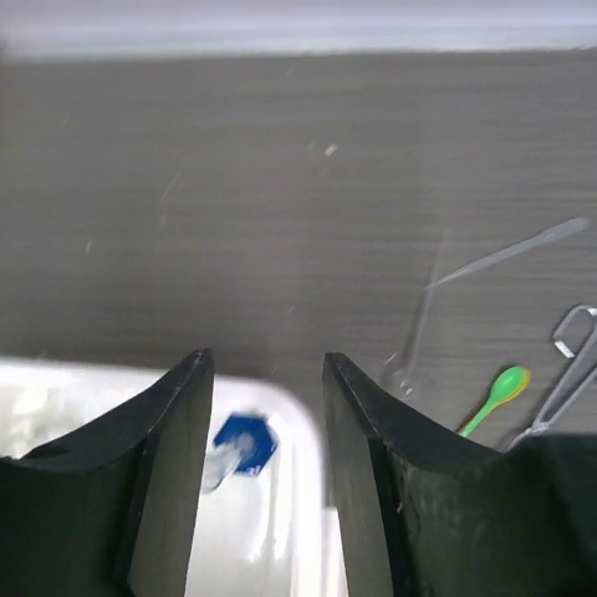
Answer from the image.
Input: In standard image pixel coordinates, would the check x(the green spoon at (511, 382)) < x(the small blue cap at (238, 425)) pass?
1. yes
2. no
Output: 2
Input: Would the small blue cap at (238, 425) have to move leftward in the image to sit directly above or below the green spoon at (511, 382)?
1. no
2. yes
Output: 1
